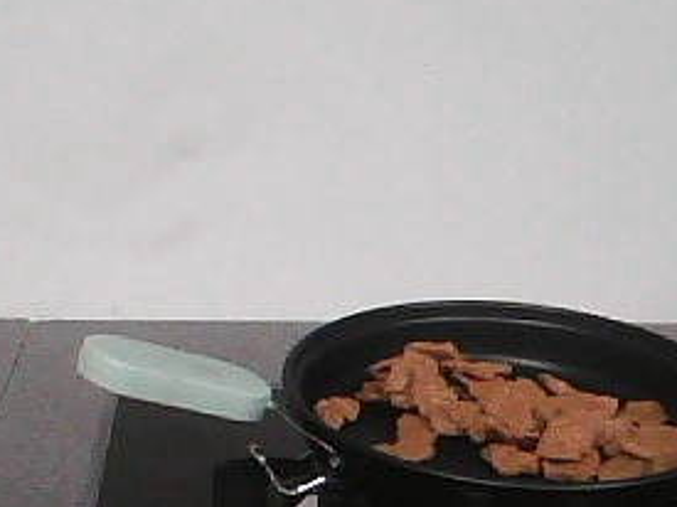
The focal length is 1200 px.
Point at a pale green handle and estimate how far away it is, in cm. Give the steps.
Position in the image: (141, 370)
Opposite edges: (81, 357), (270, 400)
Size in the image = sqrt((270 - 81)**2 + (400 - 357)**2) = 194 px
True size ~ 6.3 cm
Distance = focal length * true size / size in the image = 1200 * 6.3 / 194 = 39.0 cm
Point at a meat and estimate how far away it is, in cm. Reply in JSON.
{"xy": [545, 427], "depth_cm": 43.4}
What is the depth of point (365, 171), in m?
0.68
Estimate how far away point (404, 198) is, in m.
0.69
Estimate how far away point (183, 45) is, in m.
0.65
